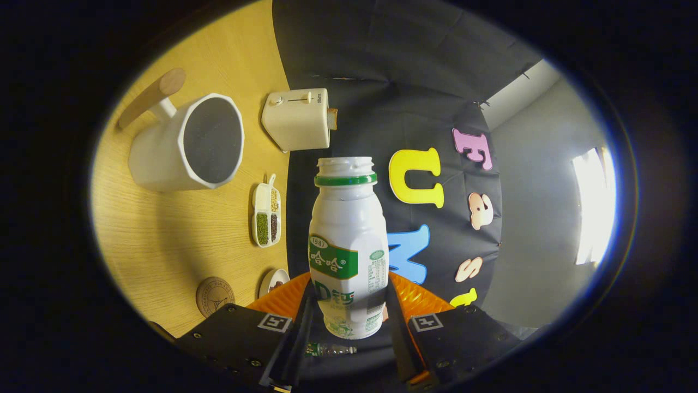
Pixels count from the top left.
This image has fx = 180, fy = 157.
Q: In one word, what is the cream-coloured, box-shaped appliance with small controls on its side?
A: Toaster
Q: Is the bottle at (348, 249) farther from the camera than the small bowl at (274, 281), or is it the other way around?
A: The small bowl.
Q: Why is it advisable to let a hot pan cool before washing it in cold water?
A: A sudden change in temperature can cause the pan to warp or crack.
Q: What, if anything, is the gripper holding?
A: A white and green bottle
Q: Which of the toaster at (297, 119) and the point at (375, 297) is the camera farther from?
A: The toaster at (297, 119).
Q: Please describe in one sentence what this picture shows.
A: A gripper holds a white and green bottle beside a wooden table with a toaster, a white vessel with a wooden handle and small dishes, while colourful letters decorate a black backdrop.
